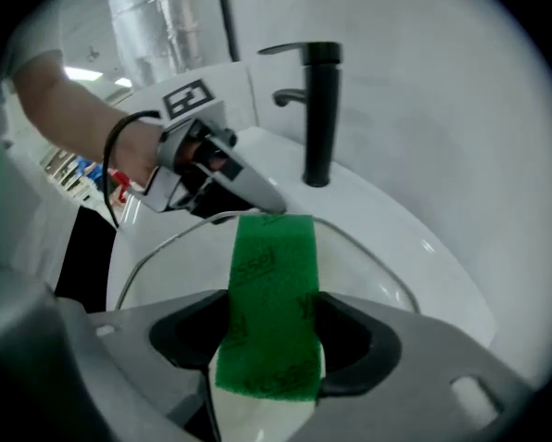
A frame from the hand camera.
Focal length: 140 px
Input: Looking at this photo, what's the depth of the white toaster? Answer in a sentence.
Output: There isn't a white toaster in this view.
Input: Give a pixel on a black faucet, and its distance along the optical axis in centimeters.
Output: (x=319, y=113), 12.8 cm
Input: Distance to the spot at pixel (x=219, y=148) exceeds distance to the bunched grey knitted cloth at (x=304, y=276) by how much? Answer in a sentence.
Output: This image doesn't seem to have a bunched grey knitted cloth in it.
Input: So how far away from us is the green scouring sponge in this picture? Answer in a sentence.
Output: The green scouring sponge appears at a camera distance of 8.5 cm.
